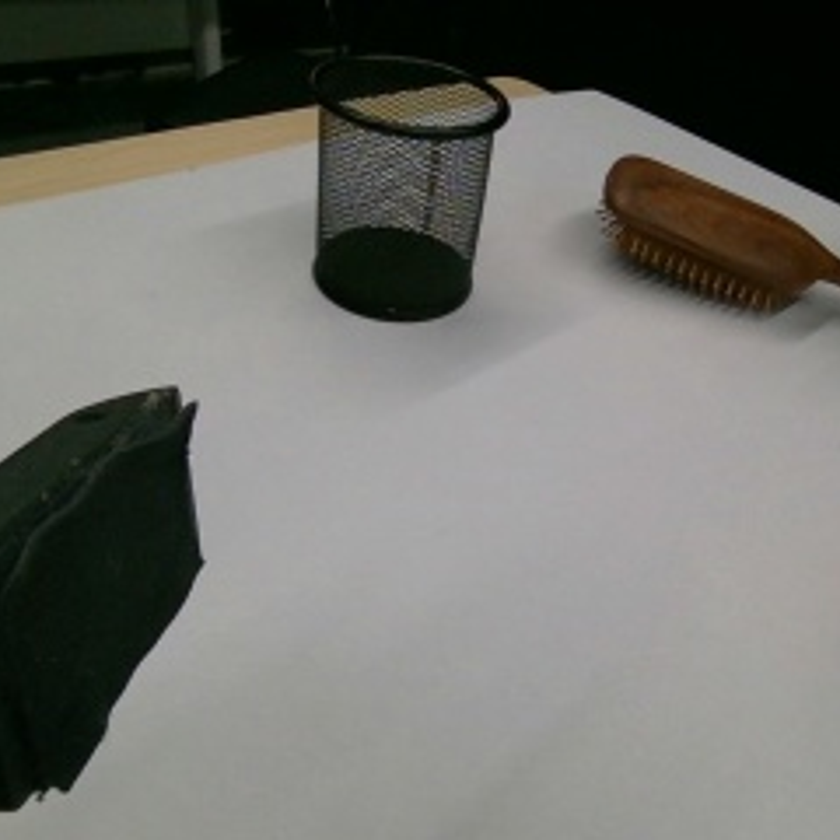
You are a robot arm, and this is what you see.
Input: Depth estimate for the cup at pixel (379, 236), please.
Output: 344 mm
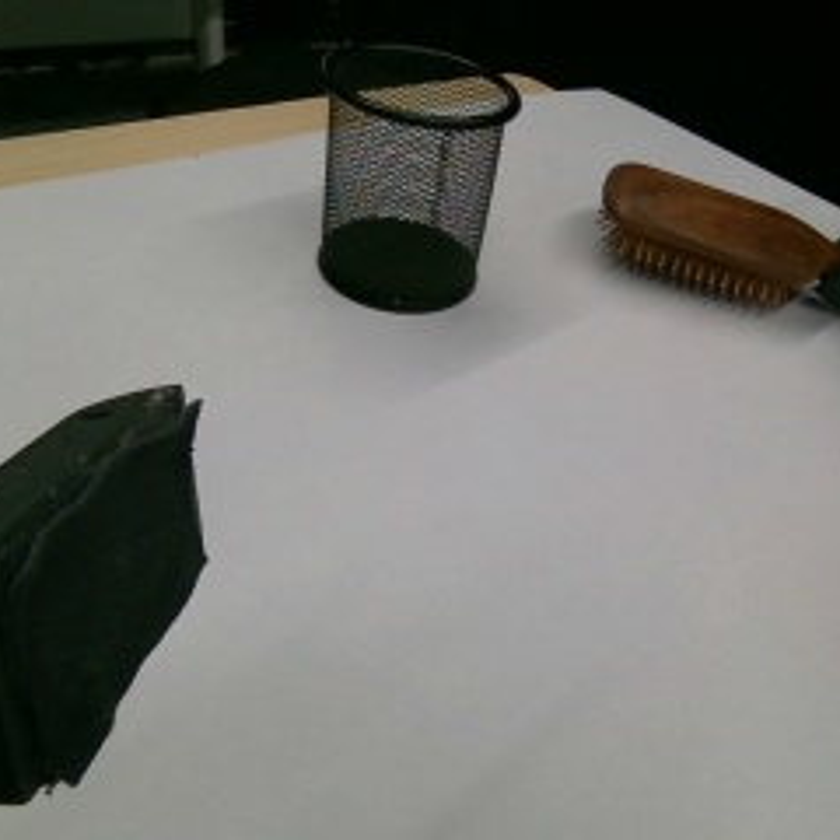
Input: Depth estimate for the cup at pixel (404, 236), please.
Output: 346 mm
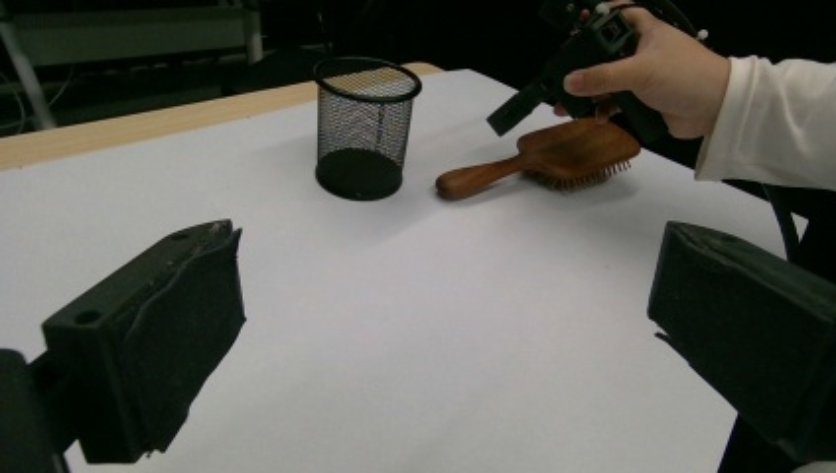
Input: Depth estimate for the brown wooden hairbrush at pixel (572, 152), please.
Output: 444 mm
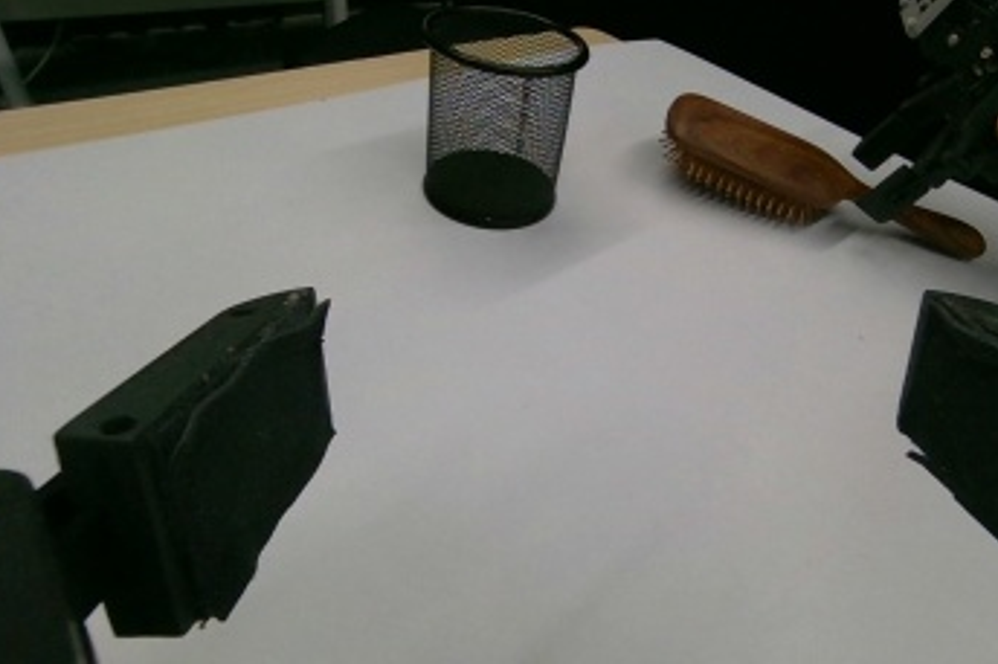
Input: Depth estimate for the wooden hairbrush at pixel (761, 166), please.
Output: 415 mm
